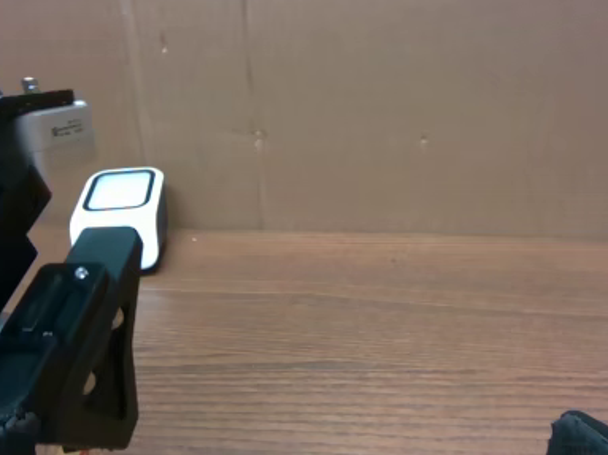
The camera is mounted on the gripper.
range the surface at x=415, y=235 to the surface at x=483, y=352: 0.23 meters
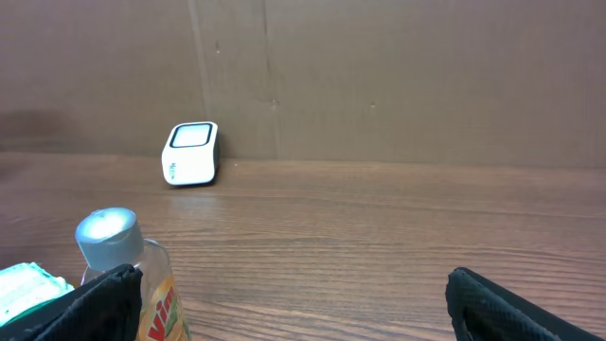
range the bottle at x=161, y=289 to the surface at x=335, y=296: 0.19 meters
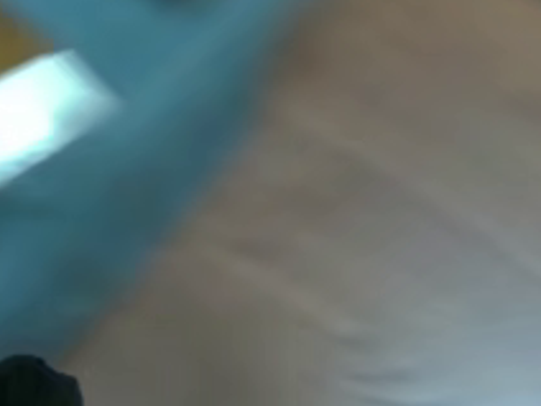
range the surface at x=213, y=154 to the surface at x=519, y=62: 0.21 meters
